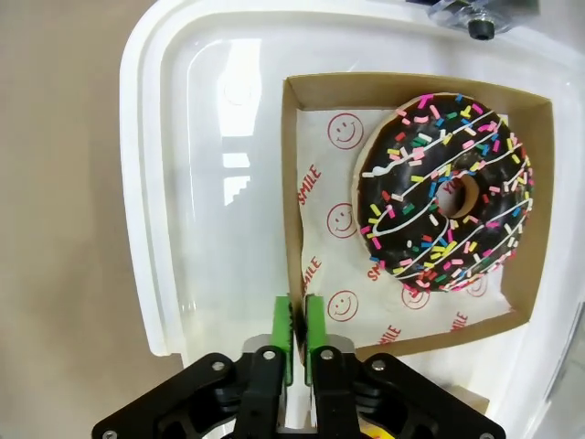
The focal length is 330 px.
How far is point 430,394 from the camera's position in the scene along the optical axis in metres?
0.080

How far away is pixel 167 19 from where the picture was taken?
10.9 centimetres

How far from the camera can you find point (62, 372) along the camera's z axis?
0.570ft

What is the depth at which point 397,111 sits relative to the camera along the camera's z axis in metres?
0.124

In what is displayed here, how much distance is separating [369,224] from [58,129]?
16.4 cm

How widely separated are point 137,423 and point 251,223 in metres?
0.099

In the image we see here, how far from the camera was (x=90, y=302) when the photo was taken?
163mm

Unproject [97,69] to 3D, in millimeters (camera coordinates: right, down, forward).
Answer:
(-99, -79, 134)

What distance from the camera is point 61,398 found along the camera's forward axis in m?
0.179

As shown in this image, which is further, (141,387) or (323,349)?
(141,387)

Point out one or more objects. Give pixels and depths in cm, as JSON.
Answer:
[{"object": "cardboard box", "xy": [302, 91], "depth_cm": 12.8}]

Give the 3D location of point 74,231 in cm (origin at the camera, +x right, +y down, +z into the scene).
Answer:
(-11.8, 0.3, 15.3)

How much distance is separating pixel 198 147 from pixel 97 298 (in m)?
0.106

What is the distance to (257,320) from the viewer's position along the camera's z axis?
162 millimetres

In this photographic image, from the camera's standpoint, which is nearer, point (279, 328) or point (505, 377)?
point (279, 328)

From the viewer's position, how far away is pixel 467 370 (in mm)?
190

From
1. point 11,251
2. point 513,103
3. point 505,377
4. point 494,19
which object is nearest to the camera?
point 494,19

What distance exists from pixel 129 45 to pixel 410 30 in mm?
126
